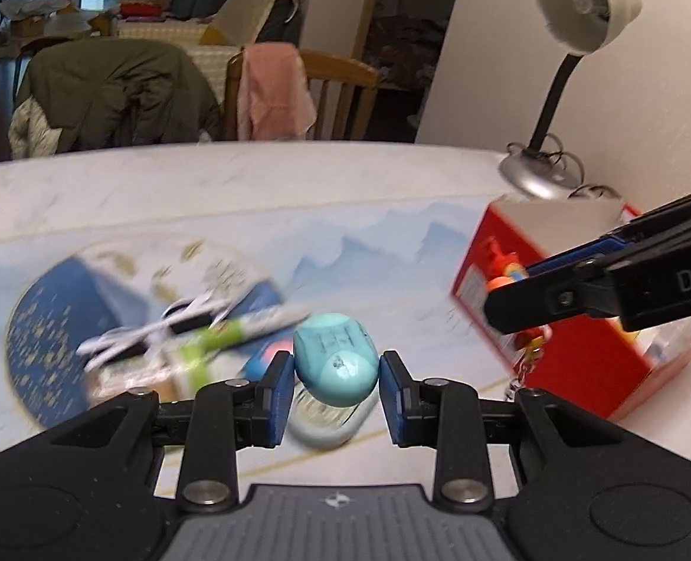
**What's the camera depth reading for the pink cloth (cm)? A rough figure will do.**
110 centimetres

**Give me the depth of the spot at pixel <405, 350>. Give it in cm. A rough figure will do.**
37 centimetres

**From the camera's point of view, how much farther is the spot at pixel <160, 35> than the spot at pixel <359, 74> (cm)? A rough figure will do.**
89 centimetres

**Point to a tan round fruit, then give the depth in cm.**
tan round fruit not found

